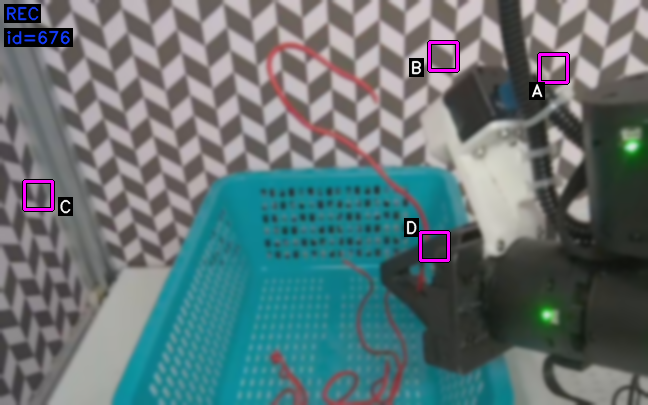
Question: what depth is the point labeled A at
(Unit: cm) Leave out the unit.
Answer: 61.5

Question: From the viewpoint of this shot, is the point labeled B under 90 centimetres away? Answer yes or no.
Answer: yes

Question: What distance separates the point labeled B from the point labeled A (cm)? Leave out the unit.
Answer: 11.8

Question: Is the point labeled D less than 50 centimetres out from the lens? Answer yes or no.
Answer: yes

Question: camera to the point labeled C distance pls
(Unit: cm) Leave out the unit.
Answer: 62.5

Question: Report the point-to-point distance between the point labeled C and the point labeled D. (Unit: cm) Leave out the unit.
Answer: 48.4

